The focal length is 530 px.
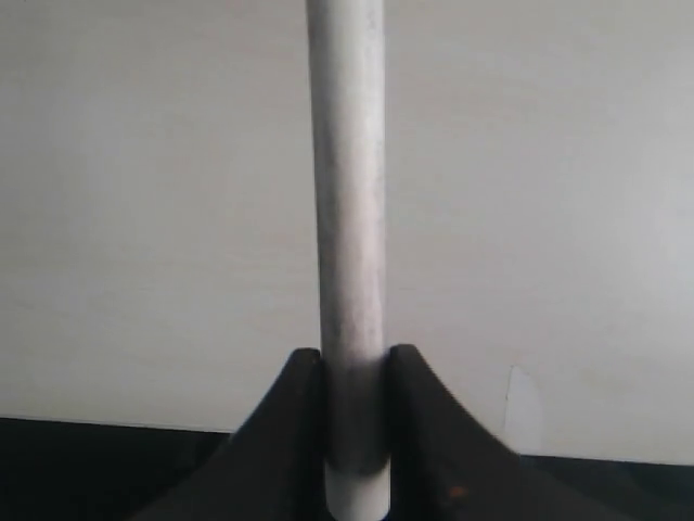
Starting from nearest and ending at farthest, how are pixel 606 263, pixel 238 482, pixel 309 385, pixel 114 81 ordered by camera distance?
pixel 238 482, pixel 309 385, pixel 114 81, pixel 606 263

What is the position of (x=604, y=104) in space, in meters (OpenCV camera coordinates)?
(0.119, -0.062, 0.248)

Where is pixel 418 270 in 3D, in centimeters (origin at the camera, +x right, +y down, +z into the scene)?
(3.4, 1.5, 25.1)

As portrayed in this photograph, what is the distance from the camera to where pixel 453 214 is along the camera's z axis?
0.816 ft

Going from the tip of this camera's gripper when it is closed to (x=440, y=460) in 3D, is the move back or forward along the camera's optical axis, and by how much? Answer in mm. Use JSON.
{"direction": "back", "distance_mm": 47}

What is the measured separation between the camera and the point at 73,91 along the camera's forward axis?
0.23 m

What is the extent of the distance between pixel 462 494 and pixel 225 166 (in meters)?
0.20

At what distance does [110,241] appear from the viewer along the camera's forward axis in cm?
23.9

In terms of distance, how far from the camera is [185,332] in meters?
0.25

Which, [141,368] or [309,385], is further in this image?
[141,368]

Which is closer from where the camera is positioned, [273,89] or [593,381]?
[273,89]

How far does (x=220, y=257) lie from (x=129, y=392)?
0.249 ft

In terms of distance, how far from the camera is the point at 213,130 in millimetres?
236

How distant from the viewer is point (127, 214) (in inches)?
9.38

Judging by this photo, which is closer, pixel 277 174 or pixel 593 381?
pixel 277 174

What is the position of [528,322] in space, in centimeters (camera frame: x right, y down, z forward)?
(8.9, 4.0, 26.0)

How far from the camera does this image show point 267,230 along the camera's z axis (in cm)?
24.3

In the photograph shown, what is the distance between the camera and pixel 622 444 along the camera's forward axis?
0.900ft

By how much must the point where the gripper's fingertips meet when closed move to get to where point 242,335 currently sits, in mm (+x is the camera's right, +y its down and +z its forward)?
(-50, 11, 129)

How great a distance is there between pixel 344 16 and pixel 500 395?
22.4 centimetres

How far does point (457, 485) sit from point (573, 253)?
0.21 metres

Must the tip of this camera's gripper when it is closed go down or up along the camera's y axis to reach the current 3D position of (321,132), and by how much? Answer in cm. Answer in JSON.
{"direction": "up", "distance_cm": 5.2}

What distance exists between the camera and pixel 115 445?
0.824 ft

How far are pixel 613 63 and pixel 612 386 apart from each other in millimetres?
156

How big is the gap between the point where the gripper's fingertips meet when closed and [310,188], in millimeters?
136

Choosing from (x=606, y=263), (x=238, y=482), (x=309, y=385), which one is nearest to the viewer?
(x=238, y=482)

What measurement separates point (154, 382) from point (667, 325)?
9.82 inches
